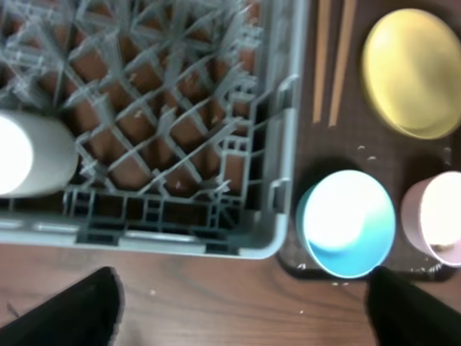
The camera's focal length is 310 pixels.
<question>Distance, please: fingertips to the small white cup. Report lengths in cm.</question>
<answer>Around 20.3 cm, I'd say.</answer>
